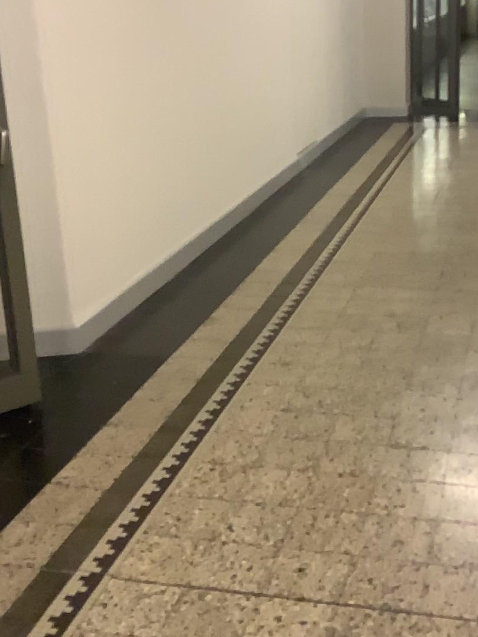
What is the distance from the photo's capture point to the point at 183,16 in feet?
15.9

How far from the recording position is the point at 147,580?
250 centimetres

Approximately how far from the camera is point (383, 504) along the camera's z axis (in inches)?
109

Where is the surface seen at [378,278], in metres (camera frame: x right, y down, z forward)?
(0.70, -0.20, 4.65)

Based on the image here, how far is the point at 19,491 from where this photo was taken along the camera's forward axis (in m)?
2.97

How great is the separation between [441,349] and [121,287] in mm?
1551

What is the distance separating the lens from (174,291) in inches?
185

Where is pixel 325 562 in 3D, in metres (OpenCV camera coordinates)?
(0.23, 0.64, 2.51)

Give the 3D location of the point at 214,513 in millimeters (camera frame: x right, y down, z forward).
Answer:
(-67, 559, 2779)

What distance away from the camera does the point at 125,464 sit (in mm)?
3089

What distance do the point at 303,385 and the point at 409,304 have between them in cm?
96

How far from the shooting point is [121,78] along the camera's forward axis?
14.0 feet

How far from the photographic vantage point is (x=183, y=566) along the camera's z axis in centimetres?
254

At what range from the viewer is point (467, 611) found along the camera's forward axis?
7.49ft
